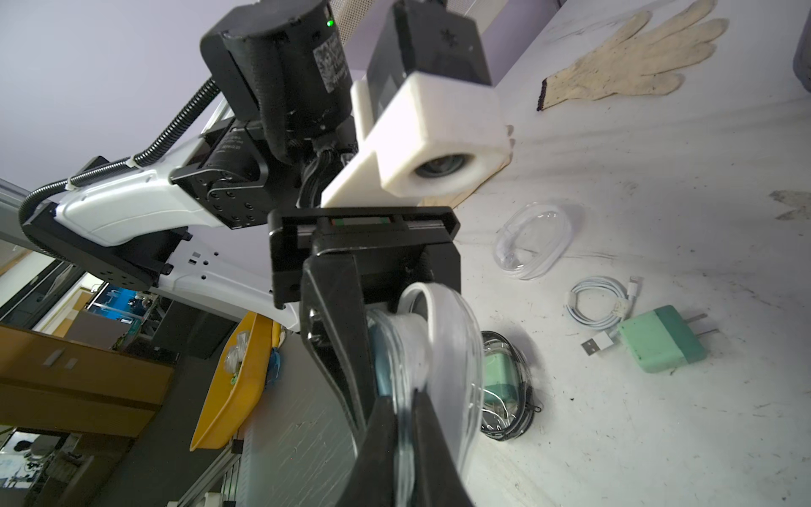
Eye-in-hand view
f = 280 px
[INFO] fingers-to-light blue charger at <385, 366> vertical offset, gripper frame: 0.1 inches up.
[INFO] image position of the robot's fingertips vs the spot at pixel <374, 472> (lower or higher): Higher.
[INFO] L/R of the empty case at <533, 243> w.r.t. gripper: Right.
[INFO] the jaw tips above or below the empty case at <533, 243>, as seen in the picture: Below.
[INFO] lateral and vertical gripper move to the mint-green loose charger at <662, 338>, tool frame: 8.8 inches right / 3.4 inches down.
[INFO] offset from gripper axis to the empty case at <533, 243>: 7.1 inches right / 3.2 inches down.
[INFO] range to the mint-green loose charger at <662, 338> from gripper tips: 10.6 inches.
